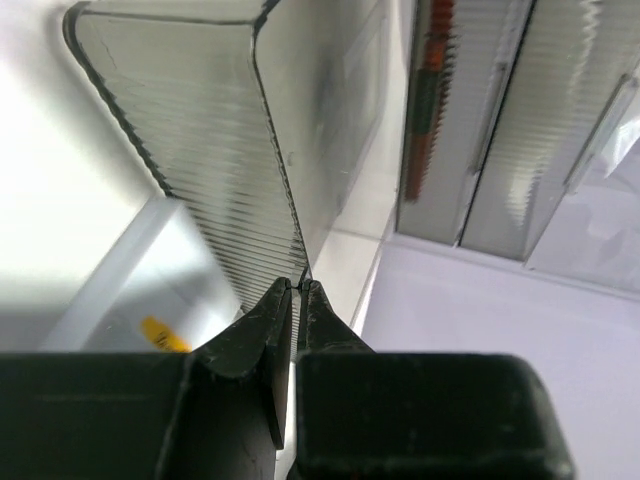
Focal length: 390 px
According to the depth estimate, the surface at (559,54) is 17.2 centimetres from the camera.
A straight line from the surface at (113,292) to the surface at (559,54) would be 20.4 centimetres long.
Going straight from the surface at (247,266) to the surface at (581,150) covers 17.9 centimetres.
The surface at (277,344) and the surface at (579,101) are 18.5 centimetres apart.
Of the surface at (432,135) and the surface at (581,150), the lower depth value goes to the surface at (581,150).
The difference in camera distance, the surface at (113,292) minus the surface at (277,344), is 3.1 centimetres.
